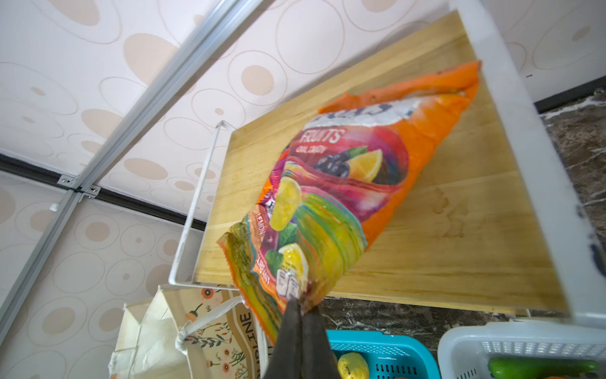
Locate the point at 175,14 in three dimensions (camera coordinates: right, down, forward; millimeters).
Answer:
(-174, -222, 288)

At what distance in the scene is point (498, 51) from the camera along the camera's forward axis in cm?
11.0

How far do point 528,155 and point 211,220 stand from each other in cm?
27.8

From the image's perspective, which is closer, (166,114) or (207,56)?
(207,56)

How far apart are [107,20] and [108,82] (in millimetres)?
119

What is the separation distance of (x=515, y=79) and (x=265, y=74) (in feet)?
1.129

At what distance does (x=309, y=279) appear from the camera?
0.084 metres

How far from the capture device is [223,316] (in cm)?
41.3

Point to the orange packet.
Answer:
(347, 183)

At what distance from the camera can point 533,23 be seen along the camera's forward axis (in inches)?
11.81

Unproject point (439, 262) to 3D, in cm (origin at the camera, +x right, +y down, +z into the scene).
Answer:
(7.3, 3.7, 11.3)

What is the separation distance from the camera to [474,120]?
0.419 ft

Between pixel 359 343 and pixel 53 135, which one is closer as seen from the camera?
pixel 359 343

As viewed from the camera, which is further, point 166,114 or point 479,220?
point 166,114

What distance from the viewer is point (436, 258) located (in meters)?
0.114

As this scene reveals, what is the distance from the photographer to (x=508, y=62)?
4.12 inches

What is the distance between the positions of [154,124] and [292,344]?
54.2cm

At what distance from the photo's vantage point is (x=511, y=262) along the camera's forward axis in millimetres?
97
